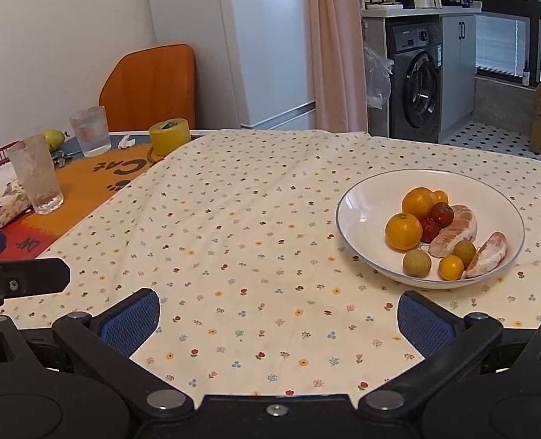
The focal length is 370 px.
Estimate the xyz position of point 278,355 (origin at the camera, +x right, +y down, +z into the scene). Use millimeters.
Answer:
(7, 114, 297)

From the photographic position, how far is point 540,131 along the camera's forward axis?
6.322 ft

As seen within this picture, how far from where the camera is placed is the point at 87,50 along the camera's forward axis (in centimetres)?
122.2

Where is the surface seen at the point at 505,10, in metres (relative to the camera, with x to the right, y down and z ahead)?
(1.716, -1.514, 1.996)

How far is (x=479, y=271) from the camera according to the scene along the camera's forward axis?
0.297 m

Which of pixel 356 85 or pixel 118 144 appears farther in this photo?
pixel 356 85

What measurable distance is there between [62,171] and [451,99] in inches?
90.85

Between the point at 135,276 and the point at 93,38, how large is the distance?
1246 mm

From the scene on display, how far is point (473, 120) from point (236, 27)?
224.3 centimetres

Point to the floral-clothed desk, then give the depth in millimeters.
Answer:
(246, 233), 449 millimeters

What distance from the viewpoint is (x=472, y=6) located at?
209.8cm

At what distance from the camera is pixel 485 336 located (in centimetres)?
7.0

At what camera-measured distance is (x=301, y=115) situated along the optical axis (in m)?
1.355

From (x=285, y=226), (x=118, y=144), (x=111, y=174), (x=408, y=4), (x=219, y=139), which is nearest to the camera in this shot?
(x=285, y=226)

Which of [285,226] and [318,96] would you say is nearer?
[285,226]

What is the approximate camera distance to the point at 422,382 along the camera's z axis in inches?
2.38

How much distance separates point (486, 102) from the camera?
2399 millimetres

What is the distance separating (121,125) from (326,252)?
48.02 inches
